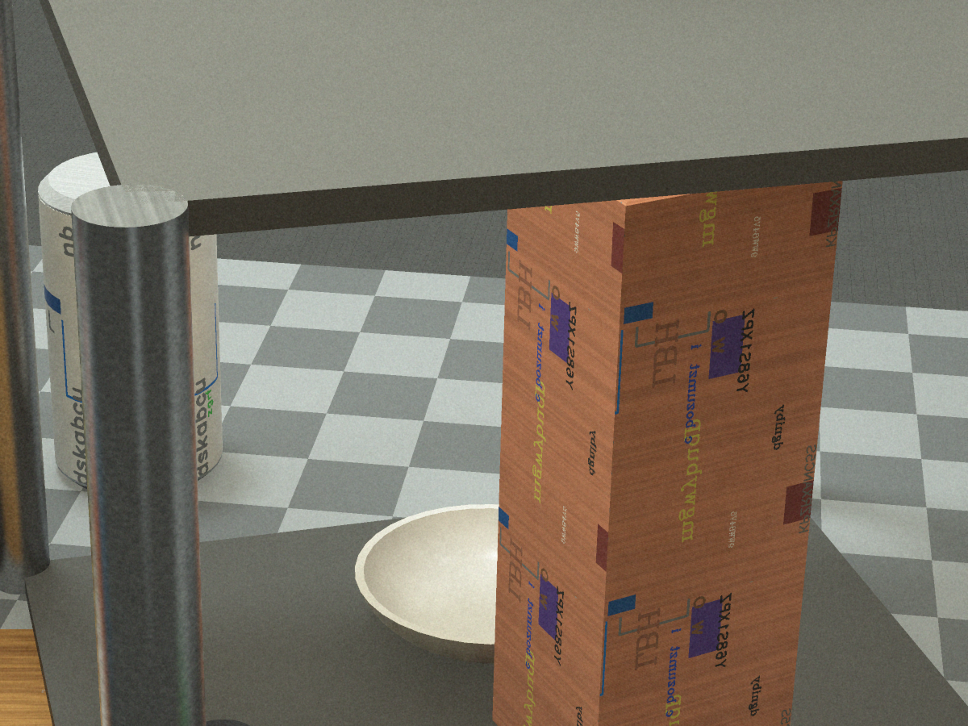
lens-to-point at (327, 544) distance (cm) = 85.2
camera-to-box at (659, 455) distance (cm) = 65.4
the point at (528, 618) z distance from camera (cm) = 71.2
